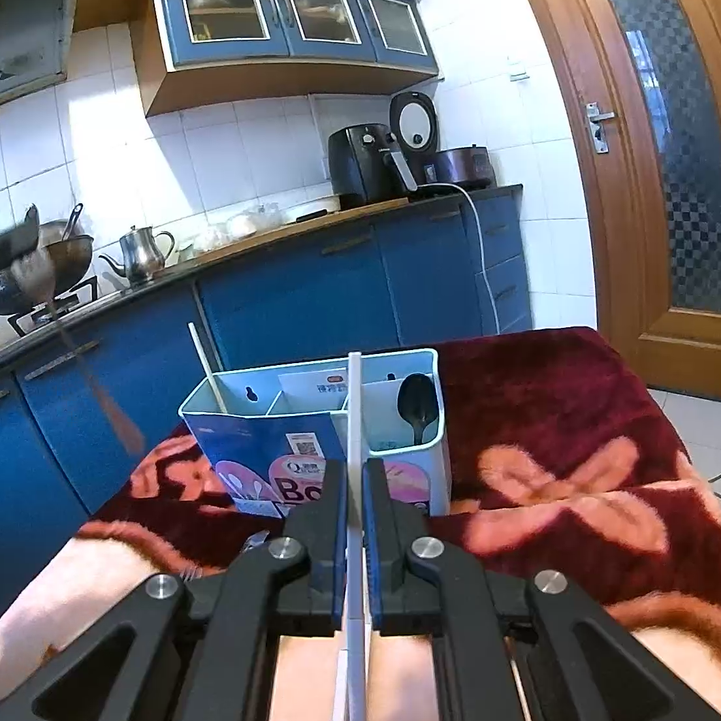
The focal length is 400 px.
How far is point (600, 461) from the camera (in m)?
0.275
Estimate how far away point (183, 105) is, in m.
0.991
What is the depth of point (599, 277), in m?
1.223
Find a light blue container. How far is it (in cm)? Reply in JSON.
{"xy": [268, 450], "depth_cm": 26.5}
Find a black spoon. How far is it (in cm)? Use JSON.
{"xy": [416, 400], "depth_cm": 28.0}
